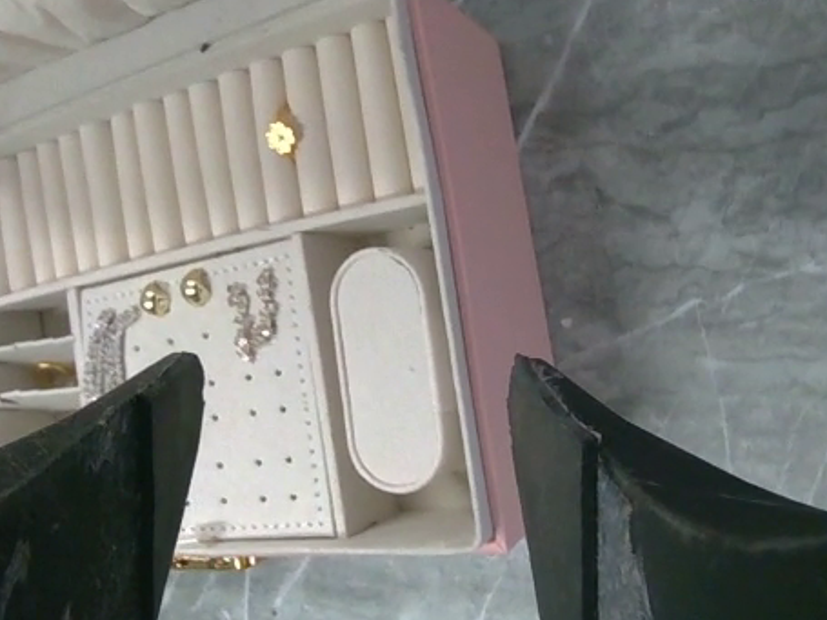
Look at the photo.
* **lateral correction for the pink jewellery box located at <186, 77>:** left
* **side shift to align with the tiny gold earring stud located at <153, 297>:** 8 cm left
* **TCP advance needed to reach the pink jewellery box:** 15 cm
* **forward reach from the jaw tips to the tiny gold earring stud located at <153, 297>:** 10 cm
